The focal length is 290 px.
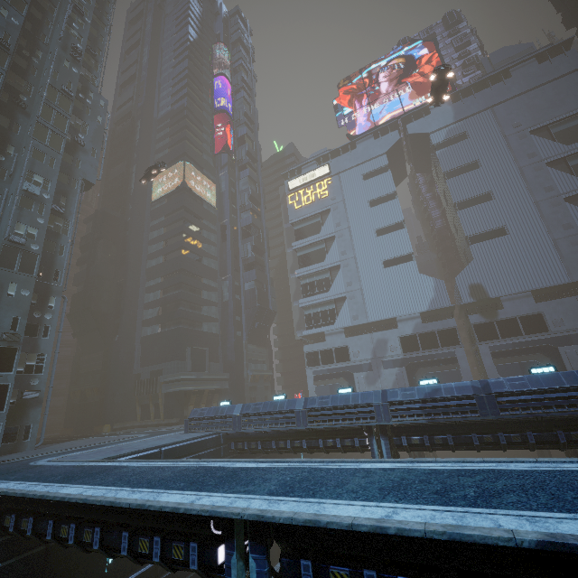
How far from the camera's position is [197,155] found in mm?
57375

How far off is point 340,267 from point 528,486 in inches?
1828

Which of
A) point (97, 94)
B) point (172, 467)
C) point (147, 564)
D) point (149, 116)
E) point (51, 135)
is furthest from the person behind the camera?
point (149, 116)

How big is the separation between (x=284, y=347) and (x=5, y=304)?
2075 inches

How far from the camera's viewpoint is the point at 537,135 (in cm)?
4272

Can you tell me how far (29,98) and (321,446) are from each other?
46.8 meters

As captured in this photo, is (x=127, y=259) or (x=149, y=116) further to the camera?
(x=149, y=116)

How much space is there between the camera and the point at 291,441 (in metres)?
22.2

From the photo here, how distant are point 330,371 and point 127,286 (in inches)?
1420

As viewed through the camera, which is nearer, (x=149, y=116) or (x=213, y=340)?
(x=213, y=340)

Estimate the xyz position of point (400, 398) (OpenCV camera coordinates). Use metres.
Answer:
(7.35, 7.23, 19.05)

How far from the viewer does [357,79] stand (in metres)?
61.0

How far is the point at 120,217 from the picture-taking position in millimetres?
52281

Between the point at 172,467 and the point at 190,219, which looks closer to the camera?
the point at 172,467

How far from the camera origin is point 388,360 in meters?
43.9

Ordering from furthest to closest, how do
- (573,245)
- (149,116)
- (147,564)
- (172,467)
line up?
(149,116)
(573,245)
(147,564)
(172,467)

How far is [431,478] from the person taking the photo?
7.30 m

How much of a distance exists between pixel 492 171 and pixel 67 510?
57259 millimetres

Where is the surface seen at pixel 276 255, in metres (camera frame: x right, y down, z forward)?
(-3.26, -9.06, 77.31)

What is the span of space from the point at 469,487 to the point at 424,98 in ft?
209

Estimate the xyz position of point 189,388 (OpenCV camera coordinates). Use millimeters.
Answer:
(-13715, 13715, 39719)

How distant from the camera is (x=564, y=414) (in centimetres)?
1505

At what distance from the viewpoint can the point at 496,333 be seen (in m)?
38.7
